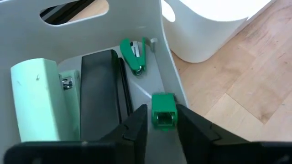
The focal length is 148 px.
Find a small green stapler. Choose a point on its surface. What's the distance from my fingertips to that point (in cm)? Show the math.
Where the fingertips would meet: pixel (160, 109), depth ~ 11.0 cm
Small green stapler: pixel (164, 109), depth ~ 9.9 cm
Forward = object depth - fingertip depth = 9.9 - 11.0 = -1.1 cm
Right of the fingertips ~ 0.1 cm
Down from the fingertips ~ -0.2 cm
Total distance = sqrt(forward**2 + right**2 + down**2) = sqrt((-1.1)**2 + 0.1**2 + (-0.2)**2) = 1.1 cm
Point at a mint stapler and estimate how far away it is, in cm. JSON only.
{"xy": [37, 100], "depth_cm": 10.5}
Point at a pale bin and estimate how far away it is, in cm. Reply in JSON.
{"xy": [137, 20], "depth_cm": 14.0}
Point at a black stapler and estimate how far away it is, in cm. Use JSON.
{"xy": [101, 91], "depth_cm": 11.2}
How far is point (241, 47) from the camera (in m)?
0.167
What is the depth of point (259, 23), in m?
0.176
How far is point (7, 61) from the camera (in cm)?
11.3
